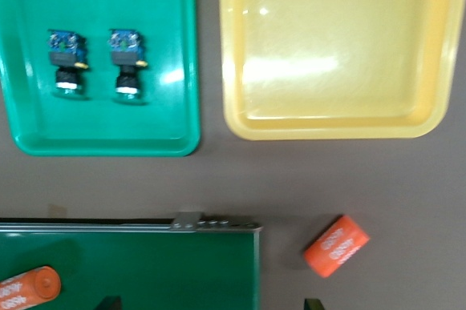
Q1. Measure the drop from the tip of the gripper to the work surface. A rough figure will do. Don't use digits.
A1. twenty-eight centimetres

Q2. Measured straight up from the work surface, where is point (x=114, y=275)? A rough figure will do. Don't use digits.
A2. seven centimetres

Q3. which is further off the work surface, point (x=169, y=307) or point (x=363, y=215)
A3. point (x=169, y=307)

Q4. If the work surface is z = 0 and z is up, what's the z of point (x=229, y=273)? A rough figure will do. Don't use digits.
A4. six centimetres

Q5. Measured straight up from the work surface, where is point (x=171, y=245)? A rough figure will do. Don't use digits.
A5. seven centimetres

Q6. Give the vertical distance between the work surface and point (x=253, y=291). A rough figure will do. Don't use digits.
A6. six centimetres

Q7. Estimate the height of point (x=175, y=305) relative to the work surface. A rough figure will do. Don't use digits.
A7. seven centimetres

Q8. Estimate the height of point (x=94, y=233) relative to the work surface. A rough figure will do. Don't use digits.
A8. seven centimetres

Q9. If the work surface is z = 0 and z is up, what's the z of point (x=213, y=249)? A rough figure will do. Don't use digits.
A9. seven centimetres

